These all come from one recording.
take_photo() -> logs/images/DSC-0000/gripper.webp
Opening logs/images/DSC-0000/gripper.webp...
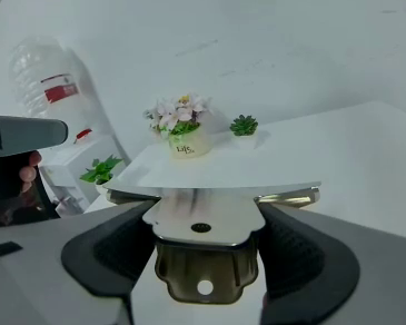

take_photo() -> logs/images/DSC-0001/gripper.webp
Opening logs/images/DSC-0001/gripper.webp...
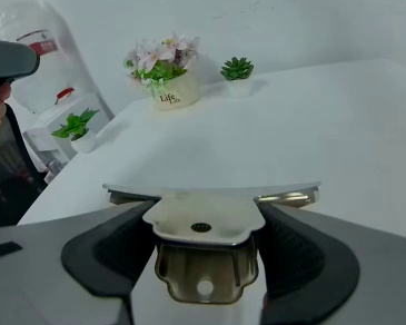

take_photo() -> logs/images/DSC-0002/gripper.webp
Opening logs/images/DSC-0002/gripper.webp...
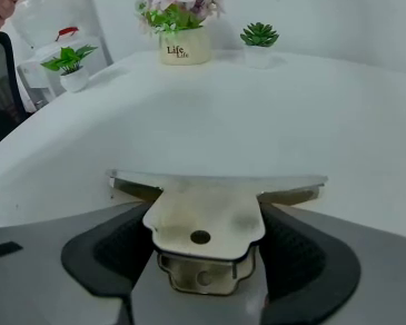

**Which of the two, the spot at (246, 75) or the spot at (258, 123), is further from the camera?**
the spot at (246, 75)

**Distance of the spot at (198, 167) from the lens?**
6.0 in

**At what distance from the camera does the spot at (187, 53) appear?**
12.1 in

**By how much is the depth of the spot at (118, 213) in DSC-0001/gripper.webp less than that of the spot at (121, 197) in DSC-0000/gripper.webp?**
1.4 in

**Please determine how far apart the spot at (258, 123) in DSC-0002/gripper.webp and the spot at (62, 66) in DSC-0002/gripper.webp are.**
14.9 in

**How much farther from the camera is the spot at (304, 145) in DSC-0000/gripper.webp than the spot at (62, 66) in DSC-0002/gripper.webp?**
5.2 in

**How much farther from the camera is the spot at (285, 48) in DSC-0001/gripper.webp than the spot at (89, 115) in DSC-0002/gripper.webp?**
6.7 in

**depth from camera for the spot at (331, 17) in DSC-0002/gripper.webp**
10.6 in

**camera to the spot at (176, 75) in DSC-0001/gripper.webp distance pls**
13.9 in

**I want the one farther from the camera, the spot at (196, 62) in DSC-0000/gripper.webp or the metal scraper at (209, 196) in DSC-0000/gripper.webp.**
the spot at (196, 62) in DSC-0000/gripper.webp

